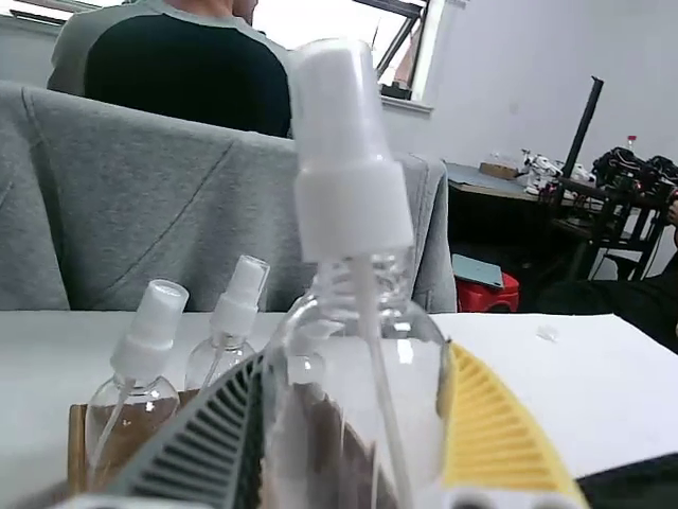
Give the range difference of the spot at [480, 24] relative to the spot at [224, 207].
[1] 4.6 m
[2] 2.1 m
[2]
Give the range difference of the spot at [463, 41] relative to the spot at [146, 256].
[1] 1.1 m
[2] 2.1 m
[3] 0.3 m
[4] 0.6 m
[2]
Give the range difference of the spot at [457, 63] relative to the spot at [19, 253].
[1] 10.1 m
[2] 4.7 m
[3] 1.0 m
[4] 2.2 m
[4]
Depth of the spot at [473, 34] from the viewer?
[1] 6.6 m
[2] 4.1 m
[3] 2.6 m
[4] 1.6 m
[3]
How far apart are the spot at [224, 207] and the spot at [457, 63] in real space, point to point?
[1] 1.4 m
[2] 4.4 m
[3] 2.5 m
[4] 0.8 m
[3]
